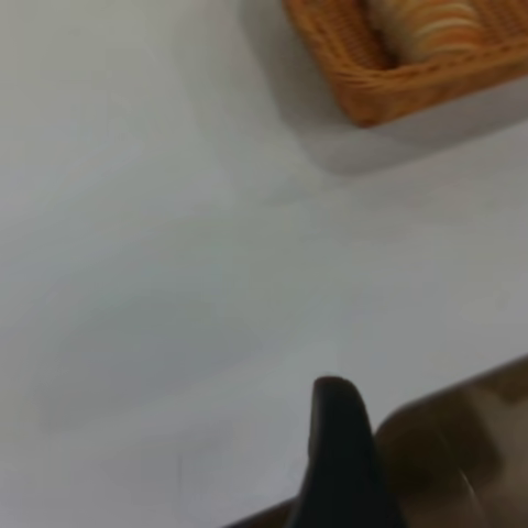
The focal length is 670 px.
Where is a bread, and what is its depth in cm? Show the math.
Position in the image: (422, 30)
Endpoints: (381, 31), (483, 31)
Span in the image = 483 - 381 = 102 px
True span ≈ 7.3 cm
Depth = focal length · true span / span in the image = 670 · 7.3 / 102 = 48.0 cm
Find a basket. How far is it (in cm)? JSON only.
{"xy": [376, 90], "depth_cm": 40.6}
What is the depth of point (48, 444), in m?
0.409
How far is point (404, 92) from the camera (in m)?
0.418
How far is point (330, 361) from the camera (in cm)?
42.7
